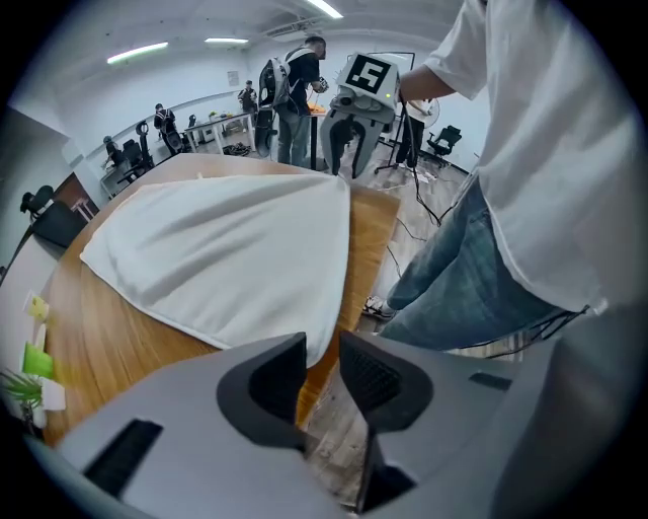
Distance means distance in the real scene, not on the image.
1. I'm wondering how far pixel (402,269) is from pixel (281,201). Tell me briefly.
About 115 centimetres.
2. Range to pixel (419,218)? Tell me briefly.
It's 146 centimetres away.
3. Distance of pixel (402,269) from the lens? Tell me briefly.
Roughly 112 centimetres from the viewpoint.
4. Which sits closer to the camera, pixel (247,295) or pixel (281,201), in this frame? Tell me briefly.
Pretty sure it's pixel (247,295).
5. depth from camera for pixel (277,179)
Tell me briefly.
Depth: 25 centimetres.
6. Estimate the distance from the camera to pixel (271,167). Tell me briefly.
Looks like 31 centimetres.
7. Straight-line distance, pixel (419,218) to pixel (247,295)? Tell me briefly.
Around 180 centimetres.
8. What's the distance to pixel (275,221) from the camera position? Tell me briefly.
The depth is 19 centimetres.
